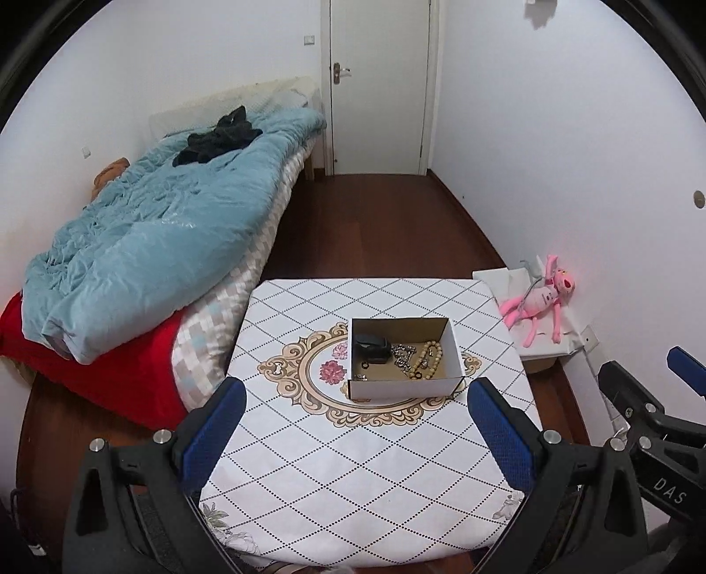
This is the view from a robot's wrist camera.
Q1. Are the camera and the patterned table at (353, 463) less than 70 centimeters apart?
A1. yes

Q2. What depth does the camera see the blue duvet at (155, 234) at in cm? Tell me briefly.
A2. The camera is 47.1 centimeters from the blue duvet at (155, 234).

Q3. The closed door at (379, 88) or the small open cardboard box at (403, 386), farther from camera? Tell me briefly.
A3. Farther: the closed door

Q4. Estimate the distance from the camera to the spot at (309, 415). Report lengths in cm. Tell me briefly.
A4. Depth: 40.6 centimeters.

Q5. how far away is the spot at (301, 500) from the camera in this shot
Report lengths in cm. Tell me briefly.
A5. I'd estimate 30.8 centimeters.

